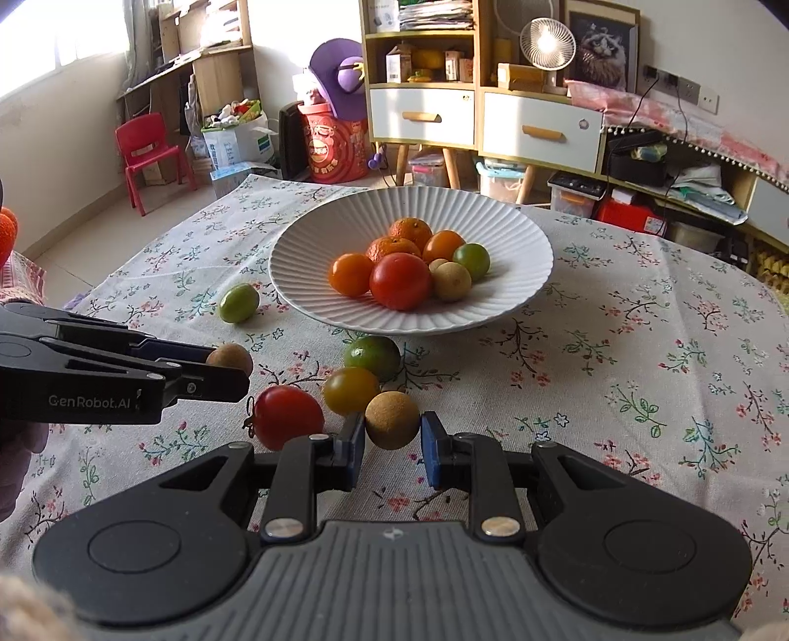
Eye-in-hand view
Prompt: Jaw opening for the red tomato at (x=401, y=283)? Give it in m.
Response: 0.038 m.

Prompt: Where along the depth axis is the red tomato at (x=401, y=283), counting from the camera? Give it in m.
Response: 0.220 m.

Prompt: Along the viewing direction, how far away is the tan round fruit at (x=393, y=414)? Give it in m.
Response: 0.140 m.

Prompt: From this vantage point, how far off is the green fruit at (x=376, y=354)? Give it in m.
Response: 0.207 m.

Prompt: How far off is the white ribbed bowl from whoever took this picture? Give it in m.
Response: 0.310 m.

